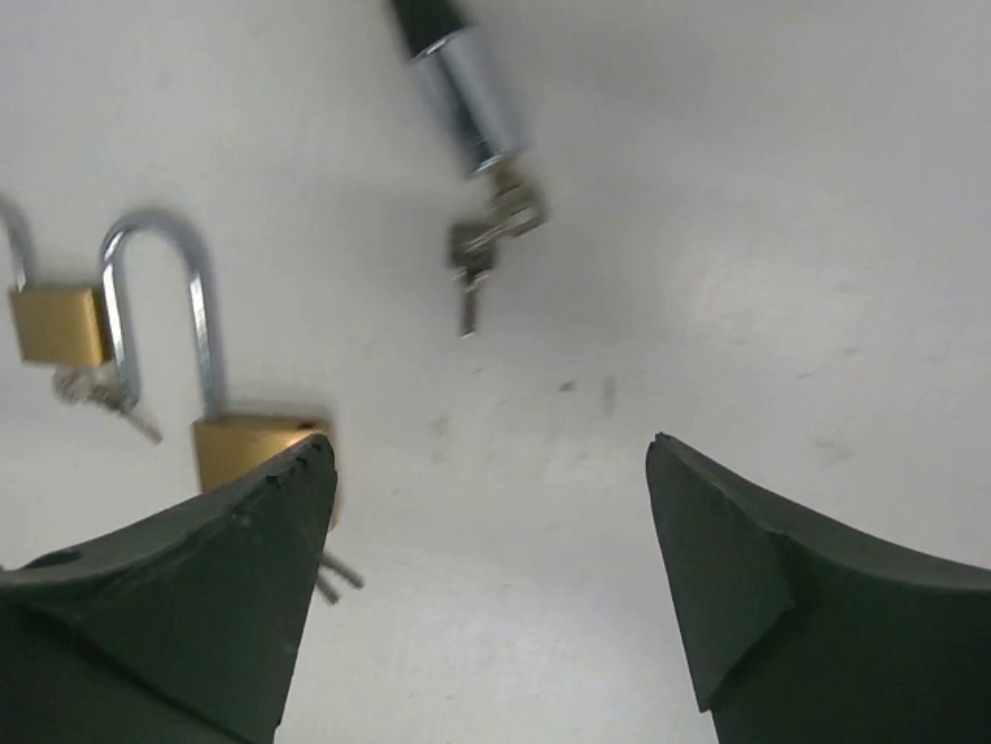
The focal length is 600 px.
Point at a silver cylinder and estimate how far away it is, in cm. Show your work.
Location: (456, 70)
Edge pixels: (442, 40), (502, 162)
Size in the image = √((502 - 442)² + (162 - 40)²) = 136 px
True size ≈ 4.0 cm
Distance from the camera = focal length · true size / size in the image = 600 · 4.0 / 136 = 17.6 cm
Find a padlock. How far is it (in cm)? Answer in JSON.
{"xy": [59, 326], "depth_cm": 23.8}
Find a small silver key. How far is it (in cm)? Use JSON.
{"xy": [78, 386], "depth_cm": 25.6}
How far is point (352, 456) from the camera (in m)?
0.251
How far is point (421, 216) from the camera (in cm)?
21.8
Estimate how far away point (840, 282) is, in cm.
20.7
